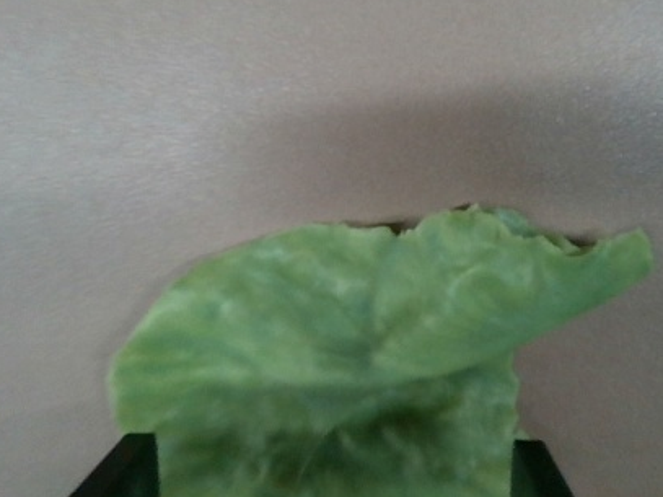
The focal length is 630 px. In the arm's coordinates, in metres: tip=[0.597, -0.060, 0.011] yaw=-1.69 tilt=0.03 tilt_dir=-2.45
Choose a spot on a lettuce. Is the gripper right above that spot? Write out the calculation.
Lettuce: at (321, 380)
Where the gripper would land: (336, 460)
Error right in the image ~ -0.004 m
Error up in the image ~ 0.024 m
Image right, in the arm's axes = (cos(yaw), sin(yaw)) = (cos(-1.69), sin(-1.69)) = (-0.119, -0.993)
Image up, in the arm's axes = (-sin(yaw), cos(yaw)) = (0.993, -0.119)
Move = error right * image right + error up * image up = -0.004 * (-0.119, -0.993) + 0.024 * (0.993, -0.119) = (0.024, 0.001) m
New position = tip + move = (0.597, -0.060) + (0.024, 0.001) = (0.621, -0.059) m
Length of the move = sqrt(0.024**2 + 0.001**2) = 0.024 m
Lined up (within 0.02 m)? 0.024 >= 0.02, so no
